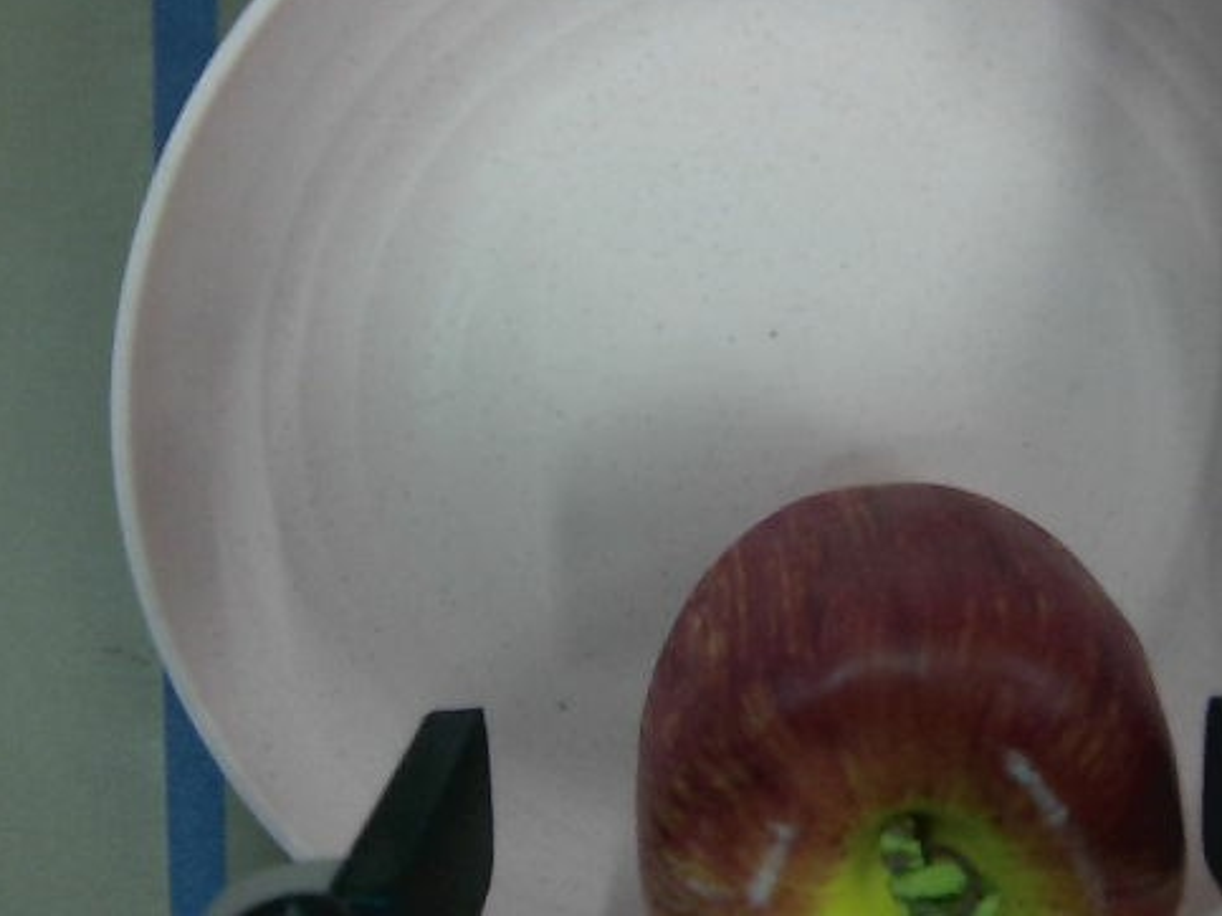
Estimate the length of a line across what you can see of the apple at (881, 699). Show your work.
Physical size: about 6.4 cm
Endpoints: (648, 699), (1157, 699)
Apparent size = 1157 - 648 = 509 px
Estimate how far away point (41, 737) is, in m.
0.204
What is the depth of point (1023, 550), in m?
0.153
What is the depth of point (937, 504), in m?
0.165
